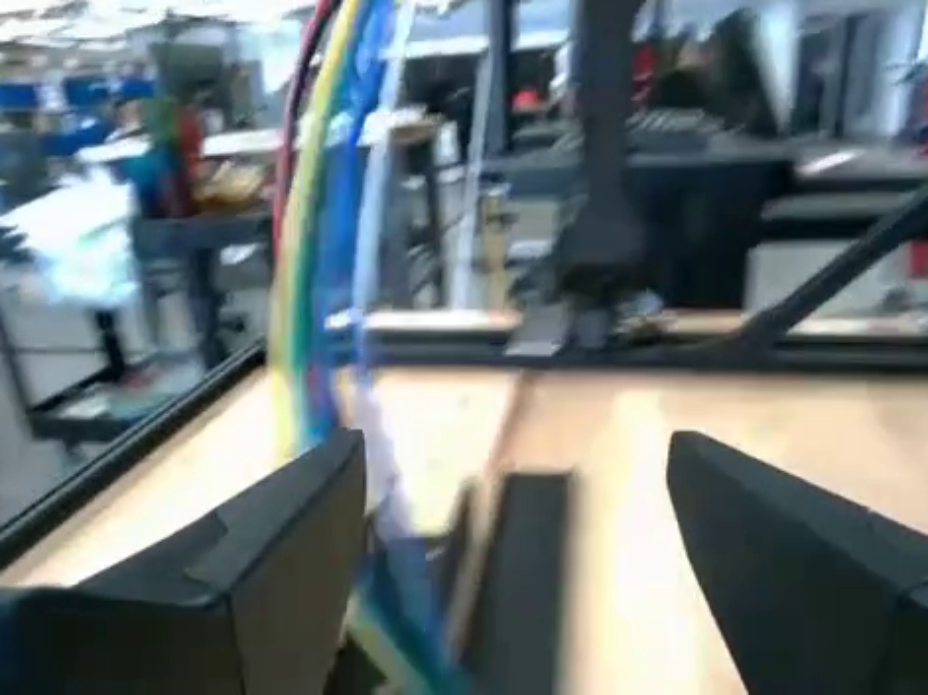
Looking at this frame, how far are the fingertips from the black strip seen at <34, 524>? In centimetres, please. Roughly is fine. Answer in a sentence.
The black strip seen at <34, 524> lies roughly 44cm from the fingertips.

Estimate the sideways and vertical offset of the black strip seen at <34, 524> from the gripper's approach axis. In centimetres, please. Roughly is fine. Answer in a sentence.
The sideways and vertical offset from the gripper's axis to the black strip seen at <34, 524> is 29cm left and 20cm down.

